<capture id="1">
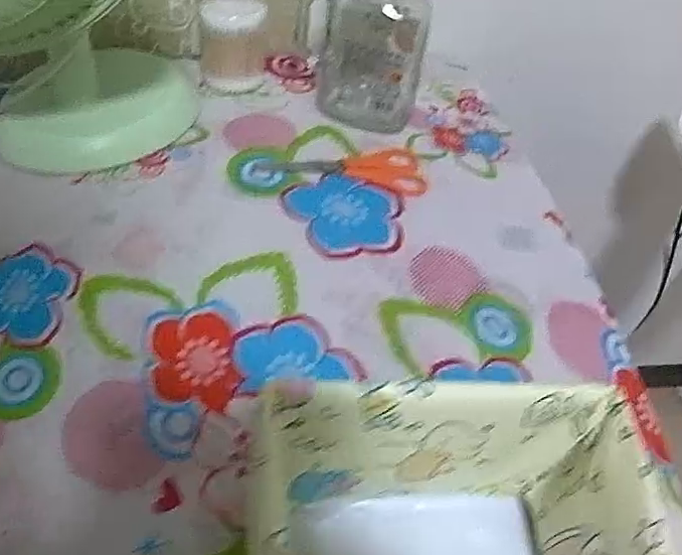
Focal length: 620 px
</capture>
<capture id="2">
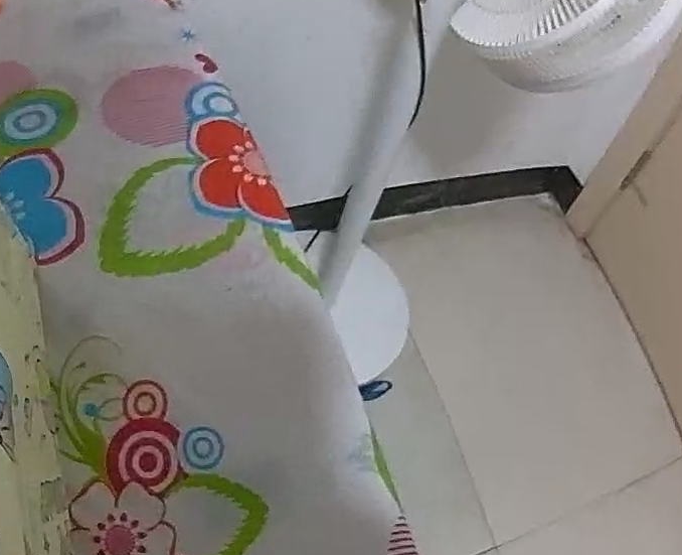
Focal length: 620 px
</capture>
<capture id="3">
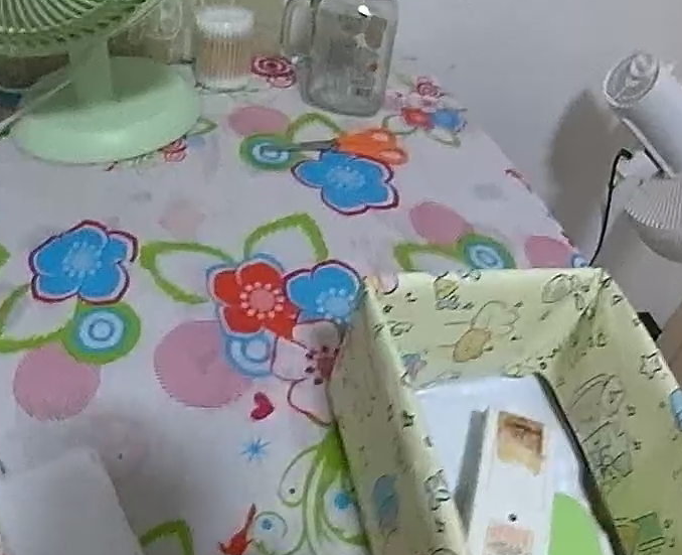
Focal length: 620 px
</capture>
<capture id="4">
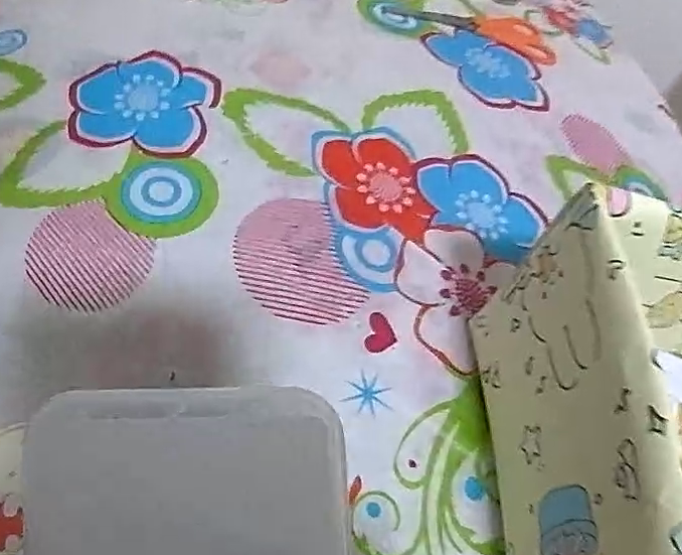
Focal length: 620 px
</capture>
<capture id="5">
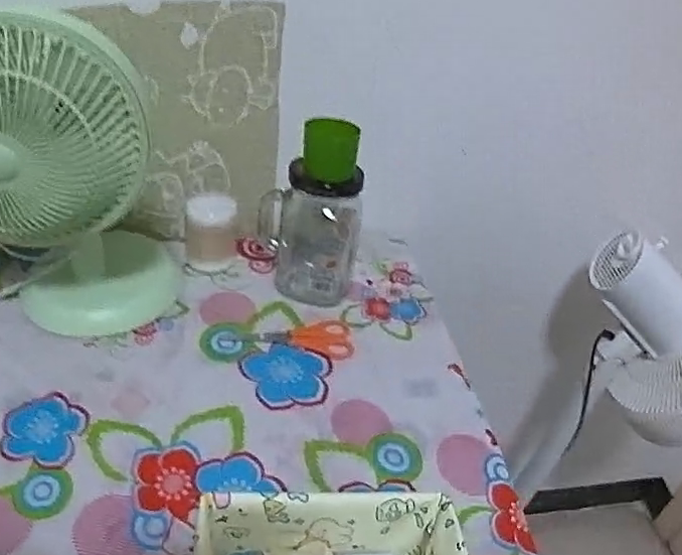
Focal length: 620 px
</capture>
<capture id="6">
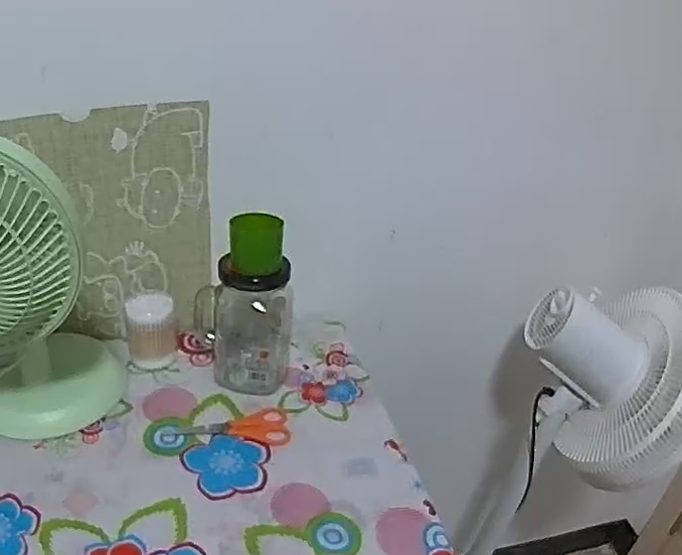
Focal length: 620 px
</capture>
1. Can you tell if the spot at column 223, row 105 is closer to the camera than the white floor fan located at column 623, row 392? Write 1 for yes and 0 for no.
1
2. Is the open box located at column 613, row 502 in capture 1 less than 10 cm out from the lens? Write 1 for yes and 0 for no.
0
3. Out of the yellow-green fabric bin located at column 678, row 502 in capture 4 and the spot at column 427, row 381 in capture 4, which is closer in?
Going with the yellow-green fabric bin located at column 678, row 502 in capture 4.
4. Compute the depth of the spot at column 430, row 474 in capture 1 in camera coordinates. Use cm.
25.5 cm or so.
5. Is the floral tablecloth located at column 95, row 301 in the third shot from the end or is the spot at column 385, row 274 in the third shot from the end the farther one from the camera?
I think the spot at column 385, row 274 in the third shot from the end.
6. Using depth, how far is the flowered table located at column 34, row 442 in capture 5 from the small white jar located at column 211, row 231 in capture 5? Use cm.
It comes to 28.6 cm.
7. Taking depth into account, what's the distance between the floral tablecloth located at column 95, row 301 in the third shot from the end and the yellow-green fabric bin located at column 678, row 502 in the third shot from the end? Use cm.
I'd say 20.8 cm.
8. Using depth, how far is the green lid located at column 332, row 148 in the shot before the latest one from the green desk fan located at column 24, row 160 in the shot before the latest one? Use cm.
The distance is about 26.6 cm.
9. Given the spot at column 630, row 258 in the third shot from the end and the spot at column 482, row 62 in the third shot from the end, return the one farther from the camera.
Looks like the spot at column 482, row 62 in the third shot from the end.
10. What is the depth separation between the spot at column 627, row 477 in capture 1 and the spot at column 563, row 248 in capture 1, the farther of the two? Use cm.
It's 22.6 cm farther away.
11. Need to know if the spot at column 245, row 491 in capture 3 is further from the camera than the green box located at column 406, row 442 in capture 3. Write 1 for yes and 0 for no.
1
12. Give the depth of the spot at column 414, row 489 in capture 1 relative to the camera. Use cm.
About 26.5 cm.
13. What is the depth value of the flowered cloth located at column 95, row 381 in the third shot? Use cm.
It's 33.2 cm away.
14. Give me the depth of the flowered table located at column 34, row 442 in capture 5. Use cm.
The depth is 44.7 cm.
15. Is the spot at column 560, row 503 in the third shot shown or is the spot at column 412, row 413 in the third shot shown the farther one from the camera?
The spot at column 560, row 503 in the third shot shown is the farther one.
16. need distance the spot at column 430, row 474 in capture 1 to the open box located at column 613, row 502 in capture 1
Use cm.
Roughly 8.1 cm.
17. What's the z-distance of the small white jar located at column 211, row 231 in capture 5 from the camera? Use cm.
Somewhere near 63.8 cm.
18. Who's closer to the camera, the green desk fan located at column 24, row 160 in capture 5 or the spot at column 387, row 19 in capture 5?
The green desk fan located at column 24, row 160 in capture 5 is closer to the camera.
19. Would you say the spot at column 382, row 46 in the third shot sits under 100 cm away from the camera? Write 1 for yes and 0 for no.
1
